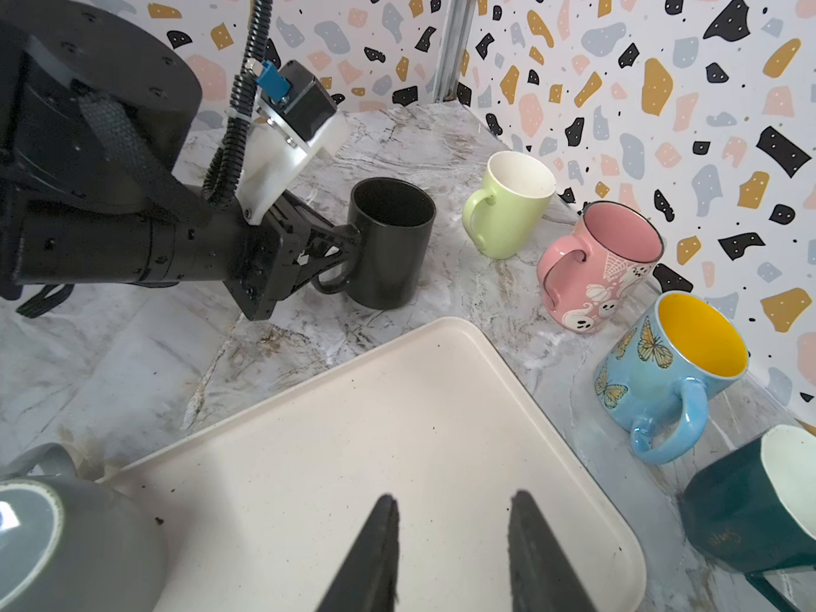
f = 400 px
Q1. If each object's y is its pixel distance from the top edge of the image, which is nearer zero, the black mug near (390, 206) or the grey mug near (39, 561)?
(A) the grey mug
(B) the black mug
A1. B

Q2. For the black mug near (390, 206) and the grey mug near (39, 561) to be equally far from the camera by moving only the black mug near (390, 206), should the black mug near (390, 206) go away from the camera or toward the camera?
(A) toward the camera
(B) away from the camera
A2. A

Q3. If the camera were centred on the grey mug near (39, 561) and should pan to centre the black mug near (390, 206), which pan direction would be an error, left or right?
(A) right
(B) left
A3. B

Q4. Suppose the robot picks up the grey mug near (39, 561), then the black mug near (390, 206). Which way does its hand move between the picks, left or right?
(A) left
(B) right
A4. B

